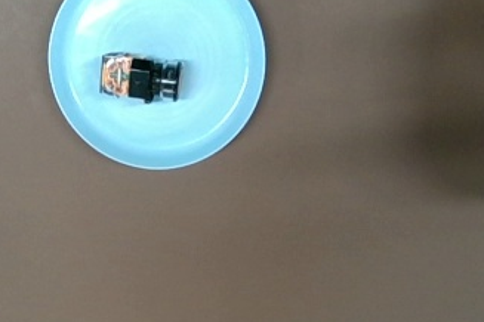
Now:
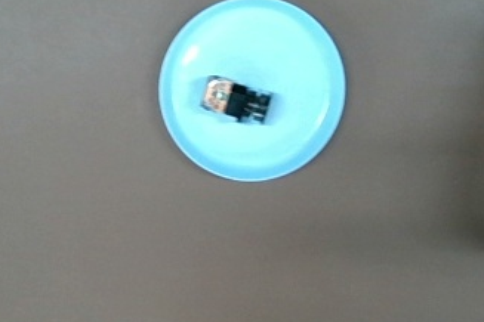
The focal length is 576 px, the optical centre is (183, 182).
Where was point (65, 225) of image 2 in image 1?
out of view
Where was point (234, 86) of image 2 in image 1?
[134, 62]
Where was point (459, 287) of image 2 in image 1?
[433, 243]
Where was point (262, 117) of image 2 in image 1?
[174, 92]
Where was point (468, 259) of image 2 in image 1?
[439, 211]
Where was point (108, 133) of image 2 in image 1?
[6, 139]
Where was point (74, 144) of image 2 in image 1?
out of view
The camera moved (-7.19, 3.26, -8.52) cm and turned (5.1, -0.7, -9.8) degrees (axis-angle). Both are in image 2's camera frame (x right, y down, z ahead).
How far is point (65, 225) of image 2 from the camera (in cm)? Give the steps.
Match in image 1: out of view, so can't triangulate
Estimated depth ≈ 64.3 cm
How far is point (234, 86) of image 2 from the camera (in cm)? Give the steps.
Match in image 1: (134, 62)
Lens distortion: small
Corrected for the turn = (134, 62) rotated by (-5.1, 0.7, 9.8) degrees = (158, 109)
Parallax in x = 158 - 234 = -76 px
Pixels from centre = 158 - 183 = -25 px
Depth = (focal length × move right - pixels from centre × move ahead) / parallax = (576 × (-7.19) - (-25) × (-8.52)) / (-76) = (-4141.44 - 213) / (-76) = -4354.44 / (-76) = 57.3 cm
